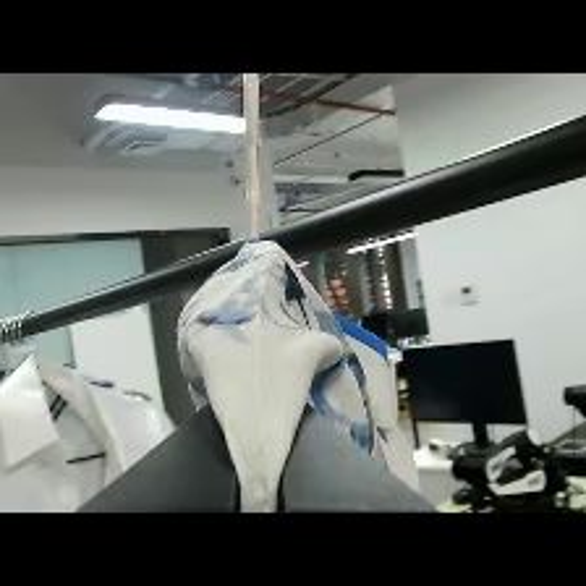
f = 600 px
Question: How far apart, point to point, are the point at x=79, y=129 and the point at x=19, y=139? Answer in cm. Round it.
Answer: 43 cm.

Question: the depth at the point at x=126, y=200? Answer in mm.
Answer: 4359 mm.

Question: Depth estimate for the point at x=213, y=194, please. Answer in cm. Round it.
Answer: 473 cm.

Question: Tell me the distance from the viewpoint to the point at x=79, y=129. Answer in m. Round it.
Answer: 4.24 m.

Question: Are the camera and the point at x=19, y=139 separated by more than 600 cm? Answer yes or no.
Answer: No.

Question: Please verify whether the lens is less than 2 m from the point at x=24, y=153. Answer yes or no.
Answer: No.

